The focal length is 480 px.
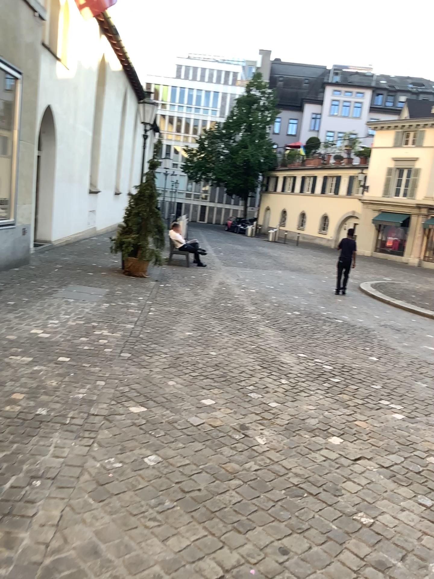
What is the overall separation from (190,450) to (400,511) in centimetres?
122

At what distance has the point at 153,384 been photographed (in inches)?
160

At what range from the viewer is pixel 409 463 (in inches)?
121

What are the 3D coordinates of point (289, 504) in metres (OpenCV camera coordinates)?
(0.38, 1.14, 2.48)

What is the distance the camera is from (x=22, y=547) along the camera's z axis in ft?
6.40

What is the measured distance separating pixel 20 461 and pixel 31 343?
234 centimetres

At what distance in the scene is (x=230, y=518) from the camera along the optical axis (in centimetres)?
230

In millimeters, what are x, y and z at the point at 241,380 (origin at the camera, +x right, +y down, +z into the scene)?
(237, 892, 4434)

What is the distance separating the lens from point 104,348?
493 cm

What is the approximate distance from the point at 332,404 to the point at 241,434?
1099 mm

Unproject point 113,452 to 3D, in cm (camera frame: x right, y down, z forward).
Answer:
(-60, 99, 281)

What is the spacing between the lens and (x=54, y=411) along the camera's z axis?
3285 mm

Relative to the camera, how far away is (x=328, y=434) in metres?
3.42

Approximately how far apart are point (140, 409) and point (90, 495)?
1.17 m

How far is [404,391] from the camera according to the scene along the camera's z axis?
15.2 feet

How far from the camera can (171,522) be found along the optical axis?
2203 mm
